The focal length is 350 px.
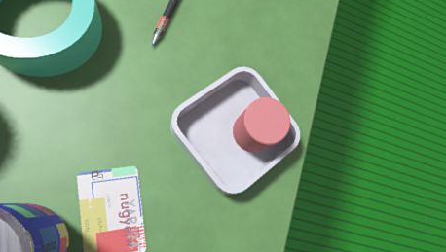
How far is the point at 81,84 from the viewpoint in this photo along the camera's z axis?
15.22 inches

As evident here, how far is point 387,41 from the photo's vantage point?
5.269ft

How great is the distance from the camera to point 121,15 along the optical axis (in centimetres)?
40.9

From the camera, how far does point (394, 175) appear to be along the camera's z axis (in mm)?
1464

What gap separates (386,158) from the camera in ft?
4.839

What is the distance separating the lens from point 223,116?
0.400 m

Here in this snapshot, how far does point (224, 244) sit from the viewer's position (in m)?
0.374

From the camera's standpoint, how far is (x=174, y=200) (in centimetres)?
37.6

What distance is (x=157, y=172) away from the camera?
379 mm

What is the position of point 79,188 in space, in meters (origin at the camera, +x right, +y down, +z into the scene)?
(-0.134, 0.061, 0.364)
